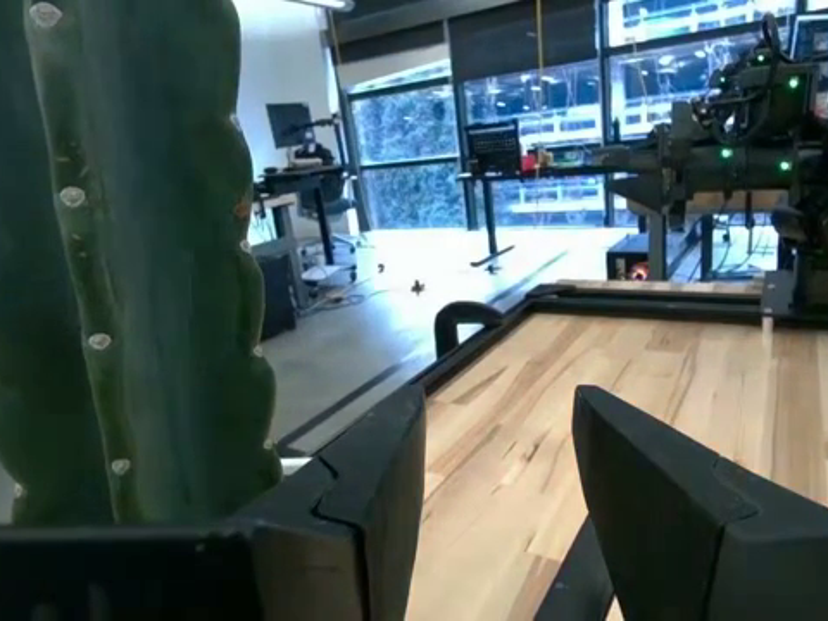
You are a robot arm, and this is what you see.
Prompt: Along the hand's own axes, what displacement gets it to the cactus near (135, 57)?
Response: 7.5 cm left, 6.6 cm up and 2.8 cm forward

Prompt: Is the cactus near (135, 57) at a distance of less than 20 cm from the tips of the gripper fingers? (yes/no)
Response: yes

